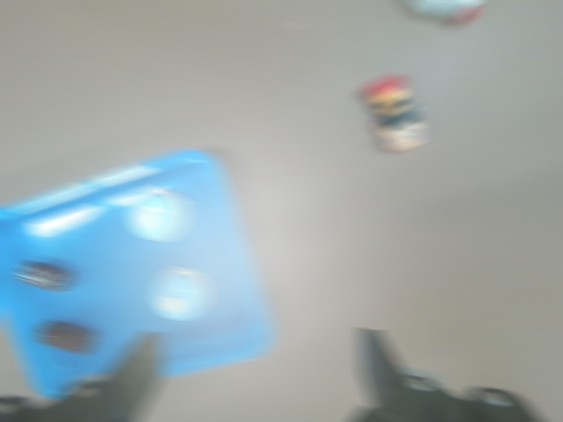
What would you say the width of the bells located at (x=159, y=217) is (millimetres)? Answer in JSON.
{"estimate_mm": 63}
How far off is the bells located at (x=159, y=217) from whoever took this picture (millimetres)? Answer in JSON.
{"estimate_mm": 390}
